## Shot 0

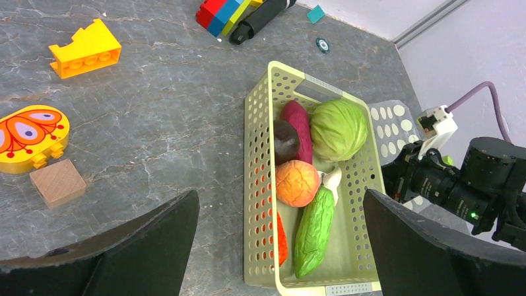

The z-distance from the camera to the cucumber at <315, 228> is 38.4 cm.
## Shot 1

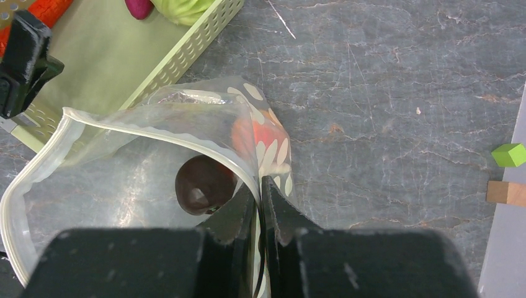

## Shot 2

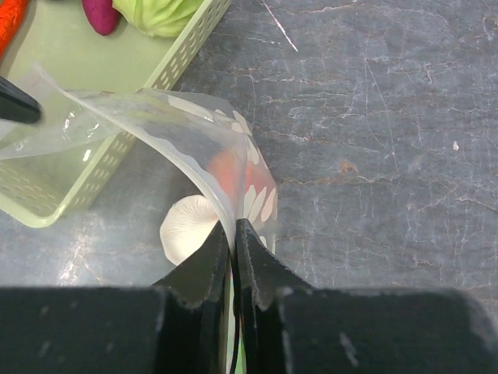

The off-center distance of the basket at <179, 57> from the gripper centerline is 5.0 cm left.
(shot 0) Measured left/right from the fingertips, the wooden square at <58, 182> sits 19.4 cm left.
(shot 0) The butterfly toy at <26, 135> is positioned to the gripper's left.
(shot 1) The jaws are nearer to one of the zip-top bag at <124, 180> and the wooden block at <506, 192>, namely the zip-top bag.
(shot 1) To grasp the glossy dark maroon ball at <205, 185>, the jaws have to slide left.
